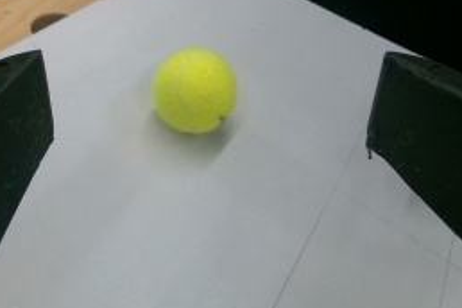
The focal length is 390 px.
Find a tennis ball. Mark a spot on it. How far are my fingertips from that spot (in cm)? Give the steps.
Where the fingertips would meet: at (203, 88), depth ~ 10.8 cm
Tennis ball: at (196, 79), depth ~ 28.0 cm
Ahead = object depth - fingertip depth = 28.0 - 10.8 = 17.2 cm
Right of the fingertips ~ 0.3 cm
Down from the fingertips ~ -1.4 cm
Straight-line distance = sqrt(ahead**2 + right**2 + down**2) = sqrt(17.2**2 + 0.3**2 + (-1.4)**2) = 17.3 cm
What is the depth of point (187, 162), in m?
0.303
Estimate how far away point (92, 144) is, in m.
0.300
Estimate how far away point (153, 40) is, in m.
0.397
